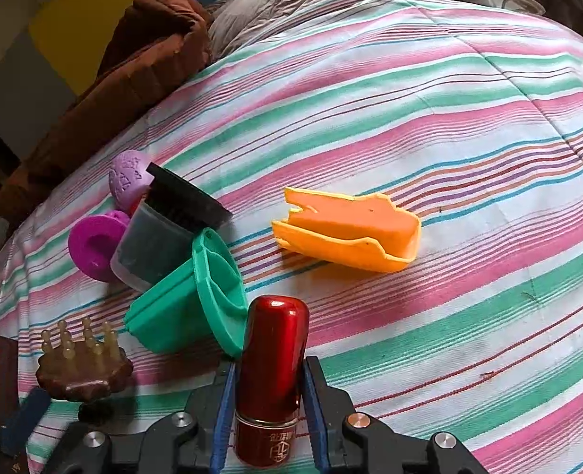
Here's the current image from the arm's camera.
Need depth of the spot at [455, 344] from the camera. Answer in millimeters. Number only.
108
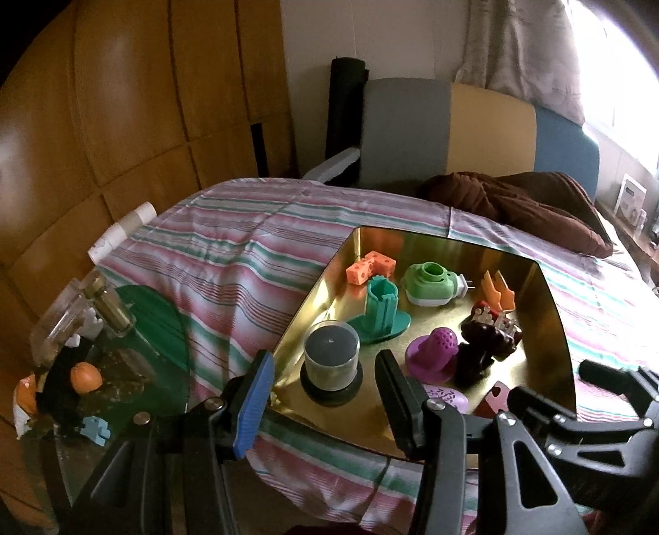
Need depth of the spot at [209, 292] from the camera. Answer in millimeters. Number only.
348
